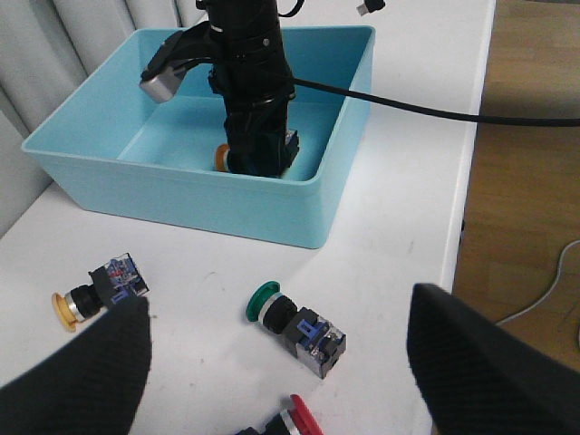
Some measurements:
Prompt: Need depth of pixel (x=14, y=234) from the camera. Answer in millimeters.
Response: 503 millimeters

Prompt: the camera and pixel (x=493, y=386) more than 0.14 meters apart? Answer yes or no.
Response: No

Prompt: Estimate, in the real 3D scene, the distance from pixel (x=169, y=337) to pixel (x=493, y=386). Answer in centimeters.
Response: 35.1 centimeters

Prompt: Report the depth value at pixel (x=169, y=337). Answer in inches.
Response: 15.1 inches

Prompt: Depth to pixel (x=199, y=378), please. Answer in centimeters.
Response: 35.6 centimeters

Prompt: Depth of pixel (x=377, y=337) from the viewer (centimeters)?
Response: 35.0 centimeters

